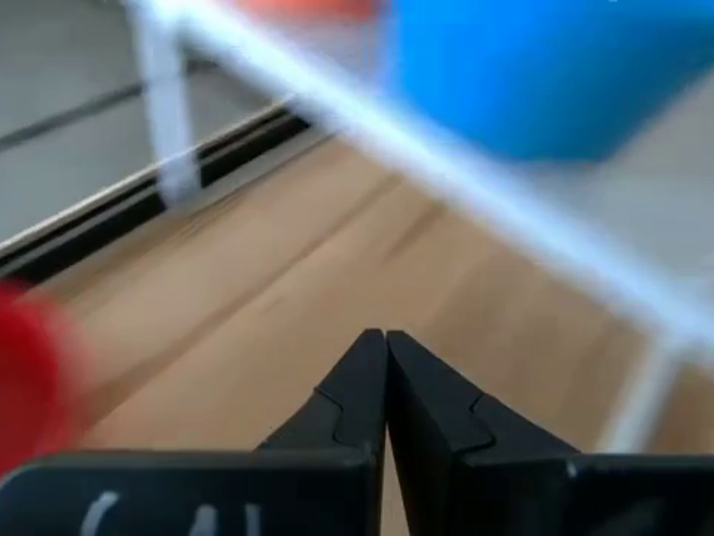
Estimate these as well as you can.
Query: Depth of the spot at [591, 305] from the viewer, in cm? Return JSON.
Result: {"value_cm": 34.9}
Query: Estimate depth: the spot at [473, 375]. I need it in cm. Return JSON.
Result: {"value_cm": 29.6}
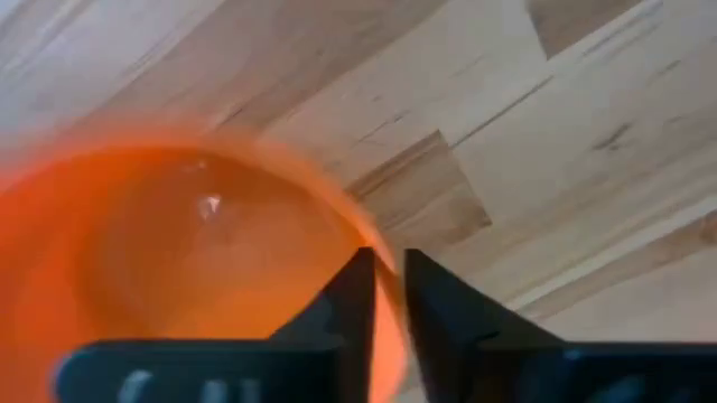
Query: Depth of the spot at [316, 216] from the viewer, in cm? Return JSON.
Result: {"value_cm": 13.3}
Query: Estimate depth: the spot at [668, 215]. I need it in cm. Return JSON.
Result: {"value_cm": 16.0}
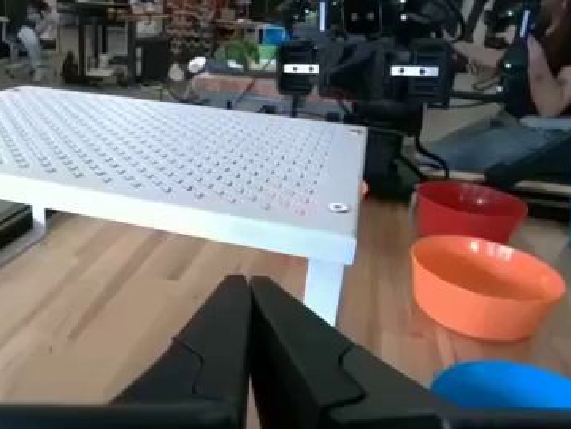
Query: Depth of the spot at [481, 353] from the viewer, in cm? Return JSON.
Result: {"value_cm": 44.6}
Query: Estimate depth: the spot at [99, 297]. I need it in cm. Return JSON.
Result: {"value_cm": 43.8}
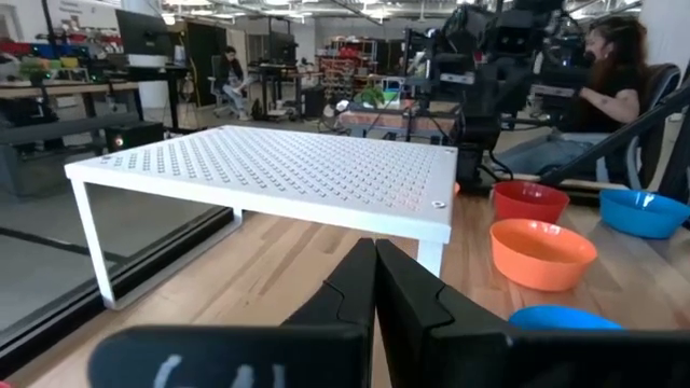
Query: Depth of the spot at [477, 148] from the viewer, in cm? Return JSON.
Result: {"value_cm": 70.3}
Query: Estimate depth: the spot at [460, 162]. I need it in cm. Return JSON.
Result: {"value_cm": 73.4}
